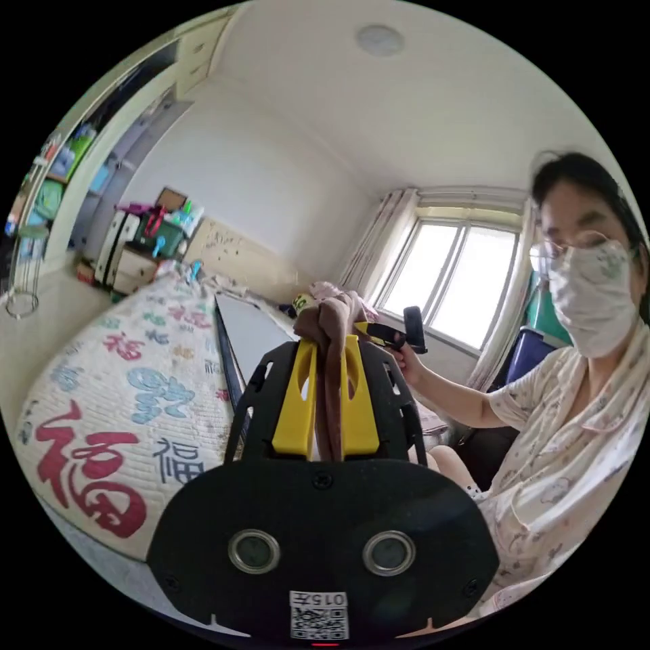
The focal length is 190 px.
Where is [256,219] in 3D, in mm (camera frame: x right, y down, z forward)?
(-1153, -1830, 2678)

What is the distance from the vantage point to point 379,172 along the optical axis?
9.533 ft

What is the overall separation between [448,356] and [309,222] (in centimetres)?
313.2

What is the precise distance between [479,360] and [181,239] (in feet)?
12.571

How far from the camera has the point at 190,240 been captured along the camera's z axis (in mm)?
2147

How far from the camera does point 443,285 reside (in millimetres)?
2463

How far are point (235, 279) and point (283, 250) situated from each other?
38.81 inches

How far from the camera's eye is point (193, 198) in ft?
6.645

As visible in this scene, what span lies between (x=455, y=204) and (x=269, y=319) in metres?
3.485

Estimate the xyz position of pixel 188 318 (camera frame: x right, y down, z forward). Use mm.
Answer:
(-780, -71, 909)

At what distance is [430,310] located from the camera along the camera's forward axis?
254.7 cm

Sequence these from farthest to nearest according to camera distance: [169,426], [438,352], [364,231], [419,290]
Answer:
[364,231] > [419,290] > [438,352] > [169,426]

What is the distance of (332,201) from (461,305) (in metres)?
2.982

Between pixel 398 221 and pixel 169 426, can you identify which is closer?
pixel 169 426

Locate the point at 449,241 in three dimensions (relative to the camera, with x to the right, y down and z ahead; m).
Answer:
(2.027, -1.476, 2.549)

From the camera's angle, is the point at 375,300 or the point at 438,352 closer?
the point at 438,352

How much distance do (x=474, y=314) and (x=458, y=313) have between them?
9.13 inches

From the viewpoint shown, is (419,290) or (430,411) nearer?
(430,411)

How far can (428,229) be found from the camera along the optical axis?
2.906 metres

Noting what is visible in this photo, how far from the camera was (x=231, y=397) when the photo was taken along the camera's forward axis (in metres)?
0.533

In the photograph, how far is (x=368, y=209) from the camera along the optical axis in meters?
3.719

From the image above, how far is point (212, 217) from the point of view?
2.289 m

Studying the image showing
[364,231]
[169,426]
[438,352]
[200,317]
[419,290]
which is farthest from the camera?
[364,231]
